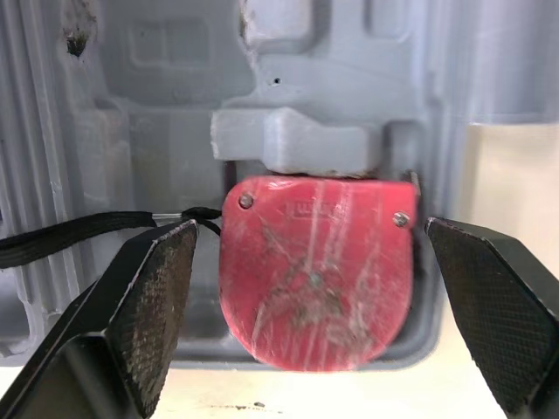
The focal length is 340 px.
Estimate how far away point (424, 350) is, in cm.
11.1
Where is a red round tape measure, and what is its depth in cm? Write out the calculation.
Position in the image: (317, 272)
Opposite edges: (220, 270), (411, 279)
Size in pixels = √((411 - 220)² + (279 - 270)²) = 191 px
Real size ≈ 5.4 cm
Distance = focal length · real size / size in pixels = 340 · 5.4 / 191 = 9.6 cm
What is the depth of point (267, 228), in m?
0.095
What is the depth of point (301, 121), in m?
0.101
